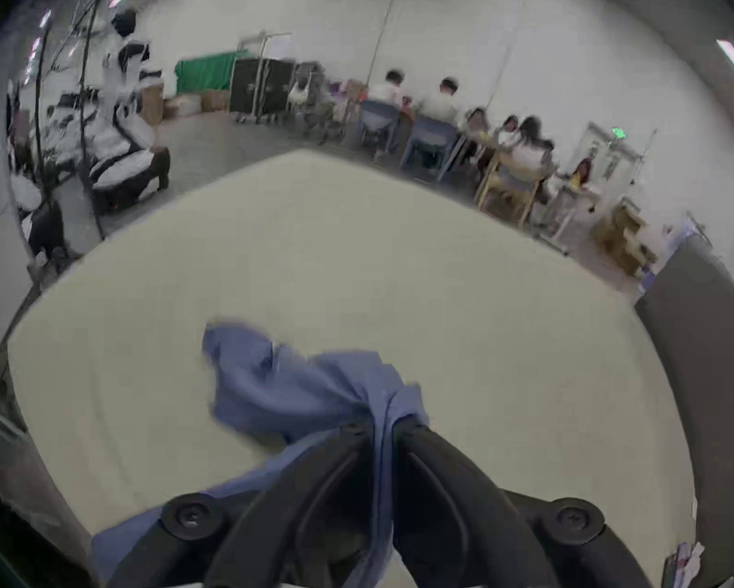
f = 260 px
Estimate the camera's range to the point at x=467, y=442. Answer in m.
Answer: 0.350
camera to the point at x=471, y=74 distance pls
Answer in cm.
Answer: 376.3
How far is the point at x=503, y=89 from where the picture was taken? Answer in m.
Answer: 3.713
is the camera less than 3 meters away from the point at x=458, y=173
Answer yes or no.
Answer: No.
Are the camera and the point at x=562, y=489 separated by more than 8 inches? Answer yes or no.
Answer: Yes.
